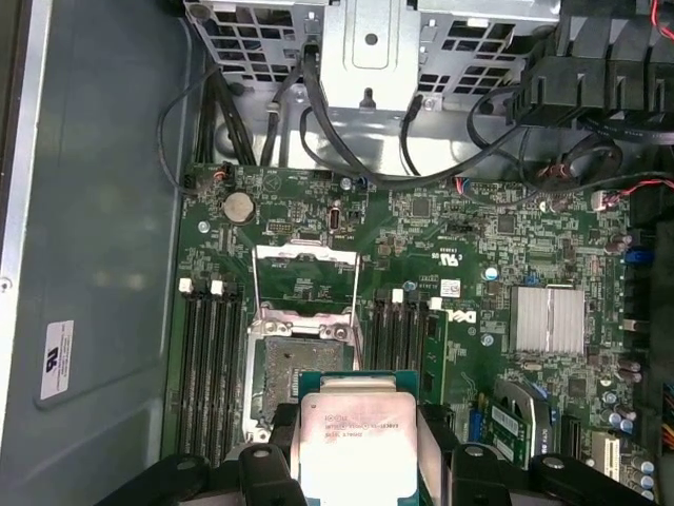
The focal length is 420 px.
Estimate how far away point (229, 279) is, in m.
0.280
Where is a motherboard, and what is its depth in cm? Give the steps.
Position in the image: (495, 300)
Opposite edges: (174, 310), (622, 339)
Span in pixels = √((622 − 174)² + (339 − 310)²) = 449 px
True span ≈ 30.0 cm
Distance from the camera = focal length × true span / span in pixels = 420 × 30.0 / 449 = 28.1 cm
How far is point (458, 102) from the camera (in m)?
0.303
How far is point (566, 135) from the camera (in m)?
0.271
